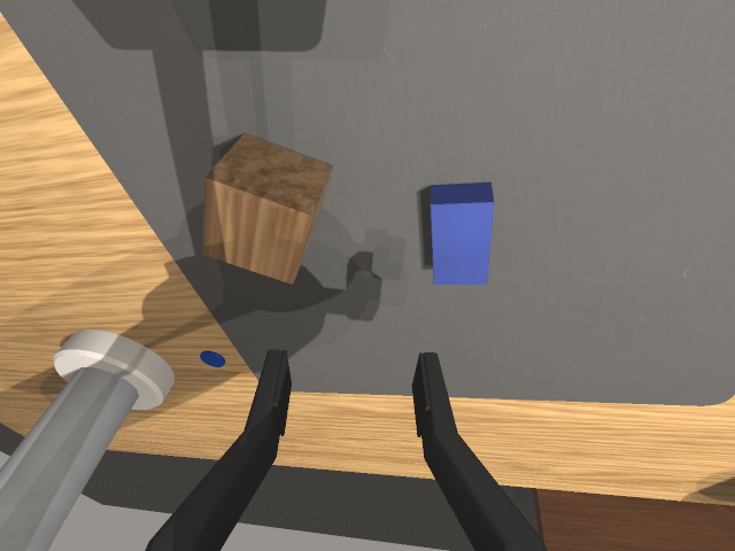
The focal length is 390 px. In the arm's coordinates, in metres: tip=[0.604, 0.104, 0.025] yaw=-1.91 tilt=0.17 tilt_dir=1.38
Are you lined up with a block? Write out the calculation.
Block: at (461, 232)
Spot straight below the gripper: (382, 229)
Gap right in the picture ≈ 0.035 m
Gap up in the picture ≈ 0.017 m
Picture right, in the arm's axes = (cos(yaw), sin(yaw)) = (cos(-1.91), sin(-1.91)) = (-0.333, -0.943)
Picture up, in the arm's axes = (-sin(yaw), cos(yaw)) = (0.943, -0.333)
Move = gap right × picture right + gap up × picture up = 0.035 × (-0.333, -0.943) + 0.017 × (0.943, -0.333) = (0.004, -0.039) m
New position = tip + move = (0.604, 0.104) + (0.004, -0.039) = (0.608, 0.065) m
Distance to move = √(0.004² + (-0.039)²) = 0.039 m
Lined up (within 0.02 m)? 0.039 ≥ 0.02, so no
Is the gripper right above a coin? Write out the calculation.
Coin: at (213, 358)
Spot straight below the gripper: (382, 229)
Gap right in the picture ≈ -0.124 m
Gap up in the picture ≈ -0.149 m
Picture right, in the arm's axes = (cos(yaw), sin(yaw)) = (cos(-1.91), sin(-1.91)) = (-0.333, -0.943)
Picture up, in the arm's axes = (-sin(yaw), cos(yaw)) = (0.943, -0.333)
Move = gap right × picture right + gap up × picture up = -0.124 × (-0.333, -0.943) + (-0.149) × (0.943, -0.333) = (-0.099, 0.167) m
New position = tip + move = (0.604, 0.104) + (-0.099, 0.167) = (0.505, 0.271) m
Distance to move = √((-0.099)² + 0.167²) = 0.194 m
Lined up (within 0.02 m)? 0.194 ≥ 0.02, so no
